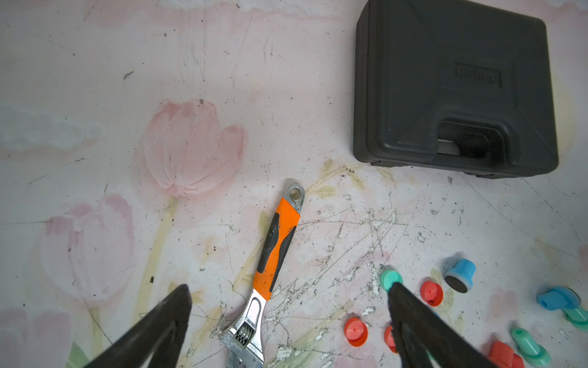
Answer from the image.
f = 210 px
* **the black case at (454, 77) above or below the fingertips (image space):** above
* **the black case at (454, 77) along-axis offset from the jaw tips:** 18.3 cm
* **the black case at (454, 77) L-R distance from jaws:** 17.8 cm right
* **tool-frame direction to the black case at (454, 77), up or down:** up
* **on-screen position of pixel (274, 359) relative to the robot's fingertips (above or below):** below
